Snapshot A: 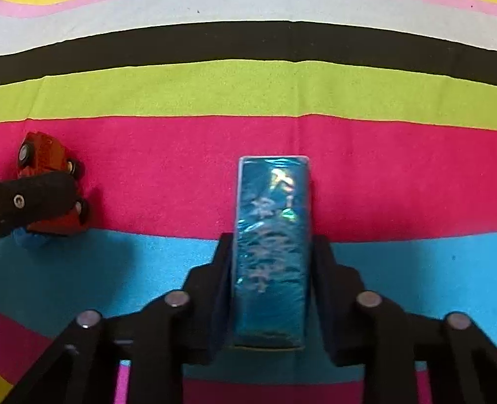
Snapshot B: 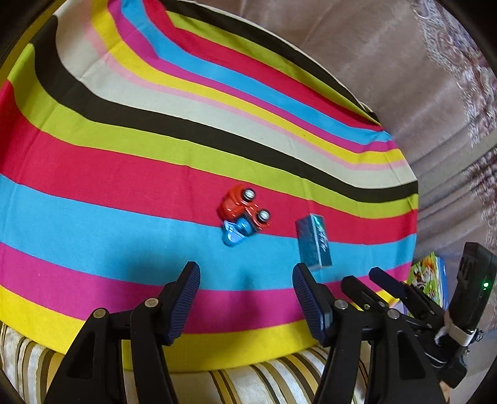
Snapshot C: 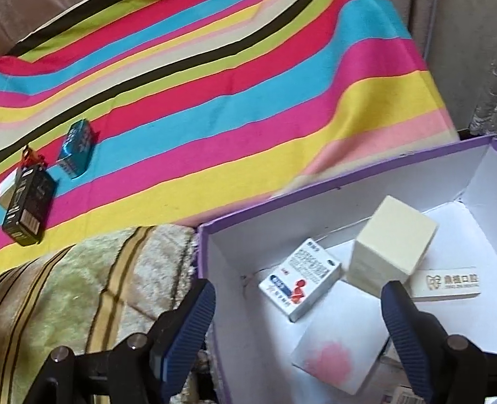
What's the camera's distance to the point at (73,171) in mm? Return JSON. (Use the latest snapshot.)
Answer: {"value_mm": 297}
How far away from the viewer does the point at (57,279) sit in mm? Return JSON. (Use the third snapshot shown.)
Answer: {"value_mm": 157}
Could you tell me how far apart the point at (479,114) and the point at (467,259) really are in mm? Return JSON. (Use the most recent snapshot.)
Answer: {"value_mm": 865}
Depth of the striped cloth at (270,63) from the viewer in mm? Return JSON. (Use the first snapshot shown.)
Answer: {"value_mm": 169}
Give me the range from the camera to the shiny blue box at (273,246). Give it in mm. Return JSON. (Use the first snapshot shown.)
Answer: {"value_mm": 101}
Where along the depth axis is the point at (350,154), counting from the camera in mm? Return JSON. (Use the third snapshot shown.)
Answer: {"value_mm": 218}
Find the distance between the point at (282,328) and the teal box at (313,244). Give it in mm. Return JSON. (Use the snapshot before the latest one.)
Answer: {"value_mm": 106}
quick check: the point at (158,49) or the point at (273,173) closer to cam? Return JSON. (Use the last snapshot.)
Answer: {"value": "point at (273,173)"}
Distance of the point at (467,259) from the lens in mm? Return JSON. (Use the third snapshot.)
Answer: {"value_mm": 253}
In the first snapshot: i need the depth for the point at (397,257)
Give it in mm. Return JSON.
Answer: {"value_mm": 125}
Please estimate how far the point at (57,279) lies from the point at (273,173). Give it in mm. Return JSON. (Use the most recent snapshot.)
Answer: {"value_mm": 185}
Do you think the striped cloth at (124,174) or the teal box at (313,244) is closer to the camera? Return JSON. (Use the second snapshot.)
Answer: {"value": "striped cloth"}
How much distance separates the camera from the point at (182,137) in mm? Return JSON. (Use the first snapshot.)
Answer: {"value_mm": 155}
